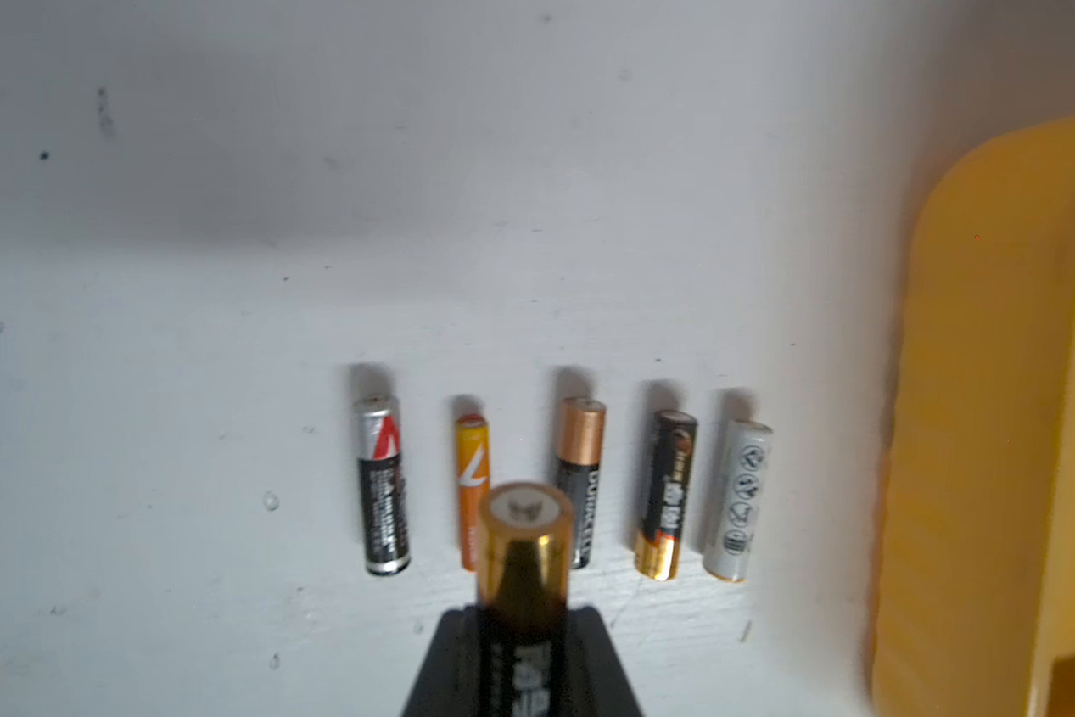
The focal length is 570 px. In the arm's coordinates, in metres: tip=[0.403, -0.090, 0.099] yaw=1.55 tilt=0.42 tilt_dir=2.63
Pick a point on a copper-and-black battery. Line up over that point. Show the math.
Copper-and-black battery: at (523, 566)
Spot straight below the gripper: (524, 631)
Offset right in the picture ≈ -0.003 m
Offset up in the picture ≈ 0.019 m
Picture right, in the arm's axes = (cos(yaw), sin(yaw)) = (cos(1.55), sin(1.55)) = (0.021, 1.000)
Picture up, in the arm's axes = (-sin(yaw), cos(yaw)) = (-1.000, 0.021)
Move = offset right * picture right + offset up * picture up = -0.003 * (0.021, 1.000) + 0.019 * (-1.000, 0.021) = (-0.019, -0.003) m
Goal = tip + move = (0.403, -0.090) + (-0.019, -0.003) = (0.384, -0.093) m
Length of the move = sqrt((-0.019)^2 + (-0.003)^2) = 0.019 m
Lined up before the move (within 0.02 m)? 0.019 < 0.02, so yes
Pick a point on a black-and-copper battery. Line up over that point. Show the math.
Black-and-copper battery: at (658, 545)
Spot straight below the gripper: (524, 631)
Offset right in the picture ≈ 0.059 m
Offset up in the picture ≈ -0.028 m (measured parallel to the ground, though from here the point appears above the landing spot)
Picture right, in the arm's axes = (cos(yaw), sin(yaw)) = (cos(1.55), sin(1.55)) = (0.021, 1.000)
Picture up, in the arm's axes = (-sin(yaw), cos(yaw)) = (-1.000, 0.021)
Move = offset right * picture right + offset up * picture up = 0.059 * (0.021, 1.000) + (-0.028) * (-1.000, 0.021) = (0.029, 0.058) m
Goal = tip + move = (0.403, -0.090) + (0.029, 0.058) = (0.432, -0.032) m
Length of the move = sqrt(0.029^2 + 0.058^2) = 0.065 m
Lined up before the move (within 0.02 m)? 0.065 >= 0.02, so no
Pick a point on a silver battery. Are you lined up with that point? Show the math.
Silver battery: at (743, 467)
Spot straight below the gripper: (524, 631)
Offset right in the picture ≈ 0.086 m
Offset up in the picture ≈ -0.006 m (measured parallel to the ground, though from here the point appears above the landing spot)
Picture right, in the arm's axes = (cos(yaw), sin(yaw)) = (cos(1.55), sin(1.55)) = (0.021, 1.000)
Picture up, in the arm's axes = (-sin(yaw), cos(yaw)) = (-1.000, 0.021)
Move = offset right * picture right + offset up * picture up = 0.086 * (0.021, 1.000) + (-0.006) * (-1.000, 0.021) = (0.008, 0.086) m
Goal = tip + move = (0.403, -0.090) + (0.008, 0.086) = (0.411, -0.004) m
Length of the move = sqrt(0.008^2 + 0.086^2) = 0.086 m
Lined up (within 0.02 m)? 0.086 >= 0.02, so no
